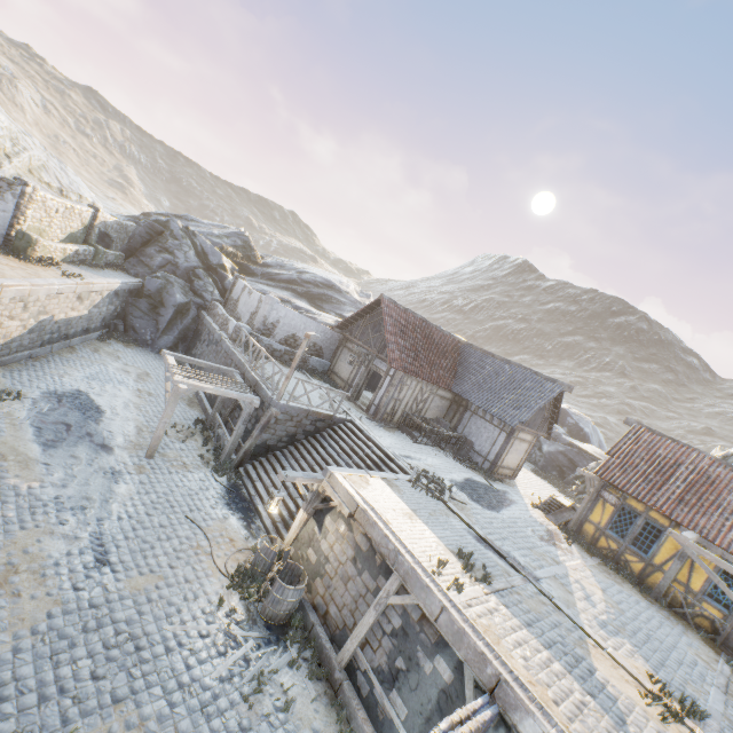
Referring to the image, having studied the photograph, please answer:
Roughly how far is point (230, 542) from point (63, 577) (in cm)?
407

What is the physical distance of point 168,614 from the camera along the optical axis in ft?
26.8

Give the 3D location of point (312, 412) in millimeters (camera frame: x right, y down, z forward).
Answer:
(-2326, 1983, 15672)

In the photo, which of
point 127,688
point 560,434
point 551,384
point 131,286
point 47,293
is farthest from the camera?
point 560,434

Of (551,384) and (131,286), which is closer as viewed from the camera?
(551,384)

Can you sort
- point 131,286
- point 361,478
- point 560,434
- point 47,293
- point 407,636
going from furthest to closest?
1. point 560,434
2. point 131,286
3. point 47,293
4. point 361,478
5. point 407,636

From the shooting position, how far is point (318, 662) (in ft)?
28.3

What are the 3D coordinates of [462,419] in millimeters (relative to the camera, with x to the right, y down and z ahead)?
(5569, 3102, 21344)

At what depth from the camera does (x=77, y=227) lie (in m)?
20.8

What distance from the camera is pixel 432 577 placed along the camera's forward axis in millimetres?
8148

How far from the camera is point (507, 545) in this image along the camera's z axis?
11.9 metres

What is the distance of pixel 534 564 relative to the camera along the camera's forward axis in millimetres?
11570

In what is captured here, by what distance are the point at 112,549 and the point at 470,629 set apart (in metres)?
8.51

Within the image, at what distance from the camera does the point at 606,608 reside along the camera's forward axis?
36.1ft

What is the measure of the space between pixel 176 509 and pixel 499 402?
15.6m

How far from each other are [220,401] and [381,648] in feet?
38.9

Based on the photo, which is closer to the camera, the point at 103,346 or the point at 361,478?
the point at 361,478

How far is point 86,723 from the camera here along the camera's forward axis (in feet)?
19.5

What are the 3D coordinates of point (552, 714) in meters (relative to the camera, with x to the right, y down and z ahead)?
(3.15, 5.88, 6.20)

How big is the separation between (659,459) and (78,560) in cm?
2045

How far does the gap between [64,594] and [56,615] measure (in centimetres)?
47

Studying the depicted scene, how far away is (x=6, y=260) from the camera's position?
1516cm

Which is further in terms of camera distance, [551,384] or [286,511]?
[551,384]
